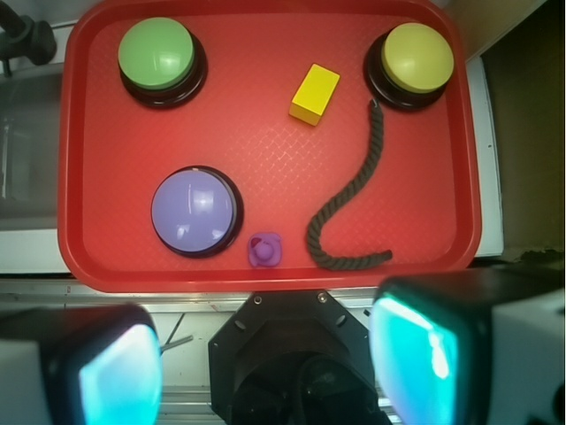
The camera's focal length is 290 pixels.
### Determine the distance from the spot at pixel (437, 221) to the yellow button located at (417, 57).
16.1 centimetres

### the depth at the spot at pixel (129, 227)?
28.7 centimetres

### Say the depth of the yellow button located at (417, 57).
26.7 centimetres

### Camera-to-yellow block located at (316, 94) range?
27.9 centimetres

### How far from the camera would you say the spot at pixel (258, 164) is?
29.3 centimetres

### How far away does the spot at pixel (415, 184) sit from the point where this was shot?
29.4 centimetres

### Let me know the depth of the spot at pixel (191, 22).
30.1 centimetres

### depth from camera for the spot at pixel (437, 221)
29.2 centimetres

